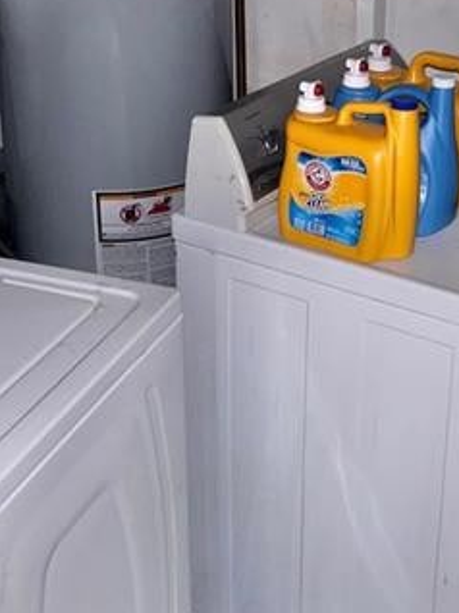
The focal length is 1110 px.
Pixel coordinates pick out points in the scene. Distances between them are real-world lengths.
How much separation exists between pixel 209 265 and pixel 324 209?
8.9 inches

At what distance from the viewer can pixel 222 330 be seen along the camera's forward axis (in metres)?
1.76

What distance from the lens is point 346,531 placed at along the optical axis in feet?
5.81

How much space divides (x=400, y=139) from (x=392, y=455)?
0.47 m

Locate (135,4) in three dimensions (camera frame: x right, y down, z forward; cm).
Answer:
(-16, -52, 191)

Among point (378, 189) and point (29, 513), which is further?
point (378, 189)

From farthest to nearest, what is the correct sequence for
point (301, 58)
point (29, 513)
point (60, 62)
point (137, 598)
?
point (301, 58) → point (60, 62) → point (137, 598) → point (29, 513)

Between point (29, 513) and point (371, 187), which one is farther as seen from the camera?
point (371, 187)

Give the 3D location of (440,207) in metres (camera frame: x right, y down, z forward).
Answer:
(0.33, -0.15, 1.69)

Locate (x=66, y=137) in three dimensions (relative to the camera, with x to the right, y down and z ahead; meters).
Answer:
(-0.29, -0.31, 2.02)

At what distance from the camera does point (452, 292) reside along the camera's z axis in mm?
1509

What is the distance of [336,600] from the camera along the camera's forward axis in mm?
1857

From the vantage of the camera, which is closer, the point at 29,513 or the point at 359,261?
the point at 29,513

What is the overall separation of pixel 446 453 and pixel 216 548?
55 cm

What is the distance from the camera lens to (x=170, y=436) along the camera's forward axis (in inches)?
60.1

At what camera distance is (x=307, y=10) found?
240 centimetres

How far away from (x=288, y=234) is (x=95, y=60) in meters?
0.54

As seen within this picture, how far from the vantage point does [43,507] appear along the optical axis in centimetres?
125

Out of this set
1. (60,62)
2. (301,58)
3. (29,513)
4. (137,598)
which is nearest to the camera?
(29,513)

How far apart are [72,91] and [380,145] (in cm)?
68

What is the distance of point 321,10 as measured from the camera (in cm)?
239

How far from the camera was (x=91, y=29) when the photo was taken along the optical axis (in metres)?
1.92

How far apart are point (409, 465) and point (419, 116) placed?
517mm
